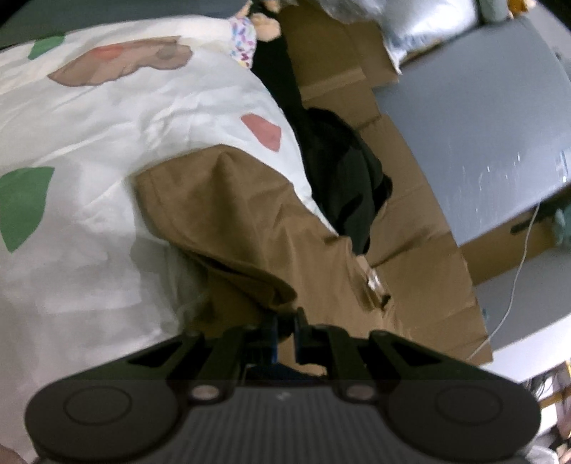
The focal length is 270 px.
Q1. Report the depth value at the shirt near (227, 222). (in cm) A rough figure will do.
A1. 22

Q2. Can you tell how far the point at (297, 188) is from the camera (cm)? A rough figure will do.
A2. 39

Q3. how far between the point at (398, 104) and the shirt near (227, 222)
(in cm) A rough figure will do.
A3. 51

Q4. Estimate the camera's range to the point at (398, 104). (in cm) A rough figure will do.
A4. 49

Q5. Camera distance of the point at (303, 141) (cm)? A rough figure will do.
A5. 45

